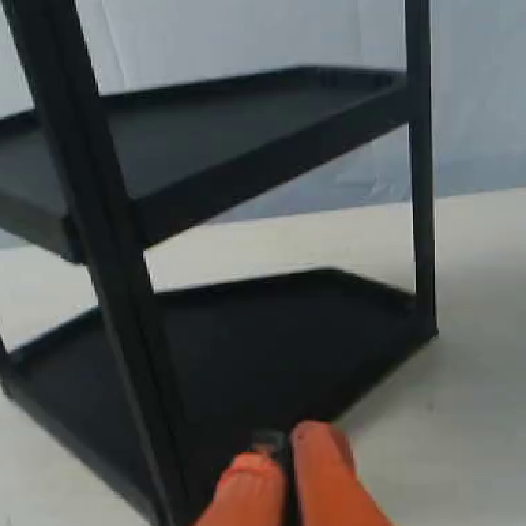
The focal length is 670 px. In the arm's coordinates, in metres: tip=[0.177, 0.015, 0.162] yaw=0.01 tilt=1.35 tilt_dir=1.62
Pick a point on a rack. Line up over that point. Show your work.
Rack: pixel (203, 341)
Spot straight below the gripper: below the image
Offset right in the image ≈ -0.096 m
Offset up in the image ≈ 0.313 m
Image right, in the arm's axes = (cos(yaw), sin(yaw)) = (cos(0.01), sin(0.01)) = (1.000, 0.010)
Image up, in the arm's axes = (-sin(yaw), cos(yaw)) = (-0.010, 1.000)
Move = offset right × image right + offset up × image up = -0.096 × (1.000, 0.010) + 0.313 × (-0.010, 1.000) = (-0.099, 0.312) m
Goal = tip + move = (0.177, 0.015) + (-0.099, 0.312) = (0.078, 0.327) m
Length of the move = √((-0.099)² + 0.312²) = 0.327 m
Already lined up (within 0.02 m)? 0.327 ≥ 0.02, so no
